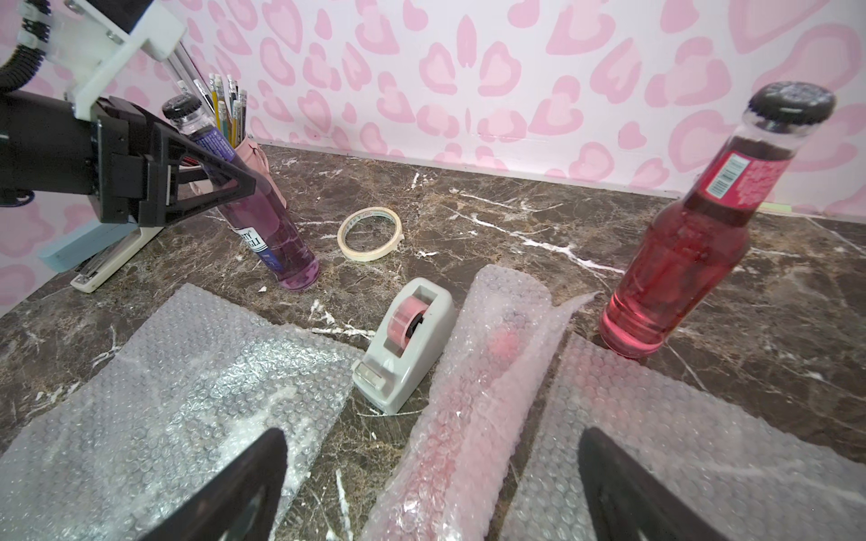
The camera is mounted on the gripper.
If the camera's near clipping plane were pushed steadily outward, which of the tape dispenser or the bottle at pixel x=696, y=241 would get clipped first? The bottle.
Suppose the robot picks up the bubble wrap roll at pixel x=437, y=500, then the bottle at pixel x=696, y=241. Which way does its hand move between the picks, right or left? Right.
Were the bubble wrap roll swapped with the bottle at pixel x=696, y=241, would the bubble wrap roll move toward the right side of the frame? Yes.
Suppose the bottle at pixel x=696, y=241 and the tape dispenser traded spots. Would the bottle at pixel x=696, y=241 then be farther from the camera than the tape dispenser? Yes.
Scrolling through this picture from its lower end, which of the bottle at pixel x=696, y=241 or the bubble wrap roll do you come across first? The bubble wrap roll.
